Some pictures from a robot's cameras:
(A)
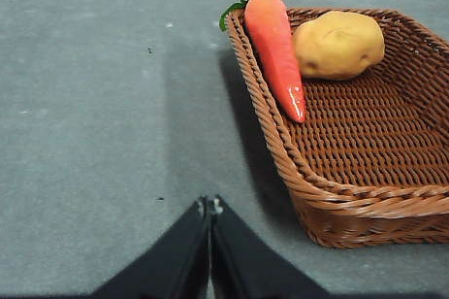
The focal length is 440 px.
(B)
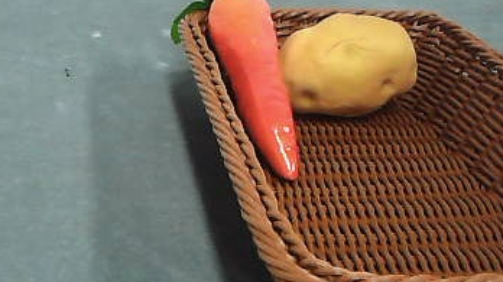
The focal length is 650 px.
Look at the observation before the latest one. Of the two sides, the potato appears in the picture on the right.
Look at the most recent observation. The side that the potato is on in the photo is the right.
